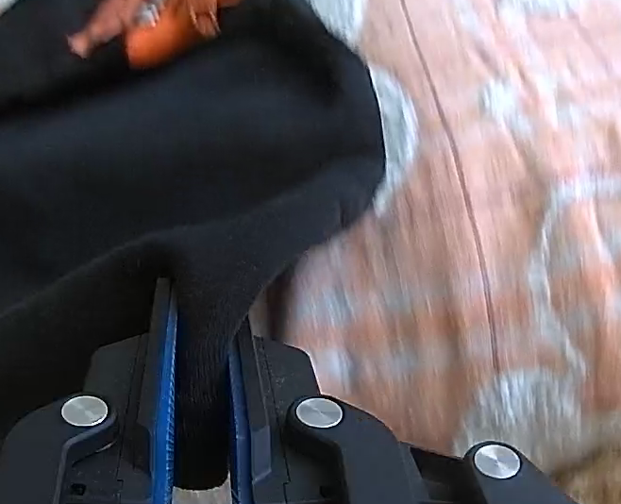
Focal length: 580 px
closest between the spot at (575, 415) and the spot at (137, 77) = spot at (575, 415)
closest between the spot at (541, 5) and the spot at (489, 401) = spot at (489, 401)
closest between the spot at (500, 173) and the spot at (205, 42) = spot at (500, 173)
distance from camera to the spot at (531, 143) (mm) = 207
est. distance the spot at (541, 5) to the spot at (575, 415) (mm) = 191
